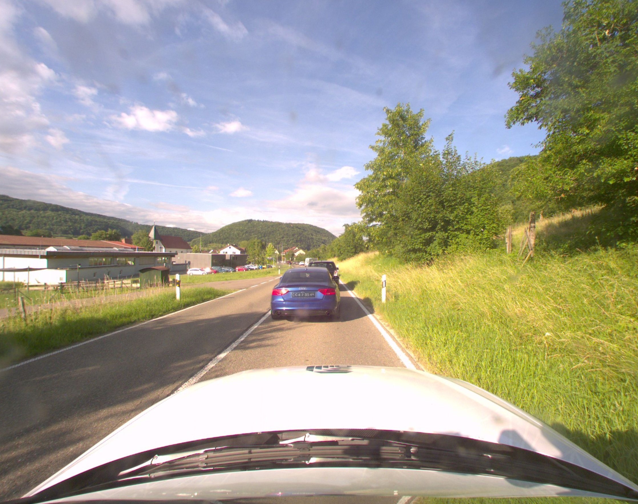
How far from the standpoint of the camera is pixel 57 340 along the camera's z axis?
17.2 feet

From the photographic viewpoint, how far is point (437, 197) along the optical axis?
617 inches

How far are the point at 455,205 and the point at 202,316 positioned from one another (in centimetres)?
1526

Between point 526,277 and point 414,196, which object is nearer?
point 526,277

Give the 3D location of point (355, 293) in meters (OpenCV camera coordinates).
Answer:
(1.81, 2.00, 13.45)

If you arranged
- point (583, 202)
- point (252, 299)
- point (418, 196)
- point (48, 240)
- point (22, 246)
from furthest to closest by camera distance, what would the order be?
point (48, 240) > point (22, 246) > point (418, 196) > point (252, 299) > point (583, 202)

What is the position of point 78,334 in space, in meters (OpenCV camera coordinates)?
(-4.93, 1.67, 5.77)

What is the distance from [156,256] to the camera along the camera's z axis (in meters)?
67.8

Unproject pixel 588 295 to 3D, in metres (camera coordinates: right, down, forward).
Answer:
(4.93, 0.78, 4.95)

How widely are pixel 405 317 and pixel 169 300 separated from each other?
25.7 ft

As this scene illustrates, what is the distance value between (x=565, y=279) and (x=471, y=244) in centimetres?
917

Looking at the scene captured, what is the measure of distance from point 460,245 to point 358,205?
1239 cm

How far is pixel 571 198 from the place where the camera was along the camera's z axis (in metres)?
7.52

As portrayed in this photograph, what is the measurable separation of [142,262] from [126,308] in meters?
65.0

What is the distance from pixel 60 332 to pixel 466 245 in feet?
53.5

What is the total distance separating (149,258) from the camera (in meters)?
65.3

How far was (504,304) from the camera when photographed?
17.4ft

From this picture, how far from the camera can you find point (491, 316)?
5.57 m

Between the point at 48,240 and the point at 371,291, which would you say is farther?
the point at 48,240

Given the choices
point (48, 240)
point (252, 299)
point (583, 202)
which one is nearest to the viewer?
point (583, 202)

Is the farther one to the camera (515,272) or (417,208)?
(417,208)

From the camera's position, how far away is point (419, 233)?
1719cm

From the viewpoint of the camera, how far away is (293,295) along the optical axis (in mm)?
6419
